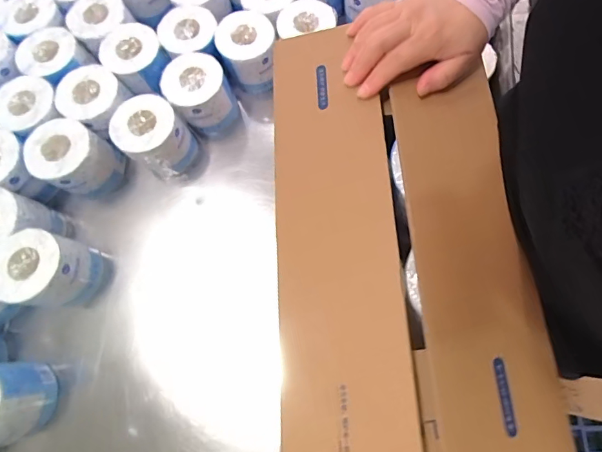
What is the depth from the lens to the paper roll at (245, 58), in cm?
75.2
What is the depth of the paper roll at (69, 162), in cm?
67.3
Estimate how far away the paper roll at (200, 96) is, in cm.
71.6
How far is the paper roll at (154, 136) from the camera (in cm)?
68.5
